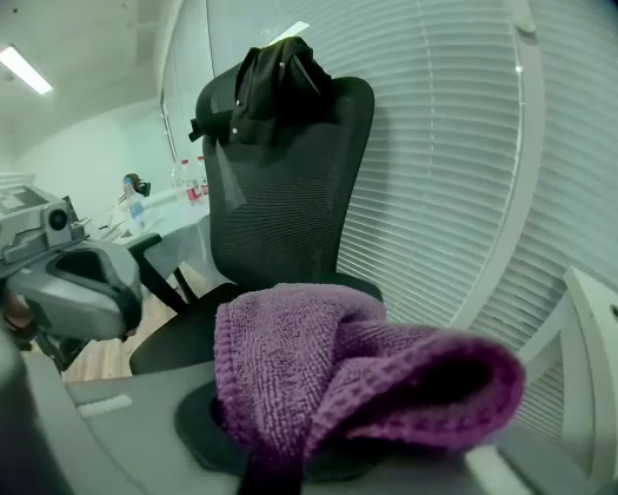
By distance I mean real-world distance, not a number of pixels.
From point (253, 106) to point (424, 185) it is 0.382 m.
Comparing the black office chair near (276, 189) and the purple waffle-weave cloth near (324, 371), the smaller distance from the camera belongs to the purple waffle-weave cloth.
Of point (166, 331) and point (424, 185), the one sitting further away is point (166, 331).
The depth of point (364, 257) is 0.506 m.
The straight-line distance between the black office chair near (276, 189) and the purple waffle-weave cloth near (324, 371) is 0.408 m.
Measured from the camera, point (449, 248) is 0.324 m away.
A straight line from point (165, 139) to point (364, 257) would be 4.182 m long.
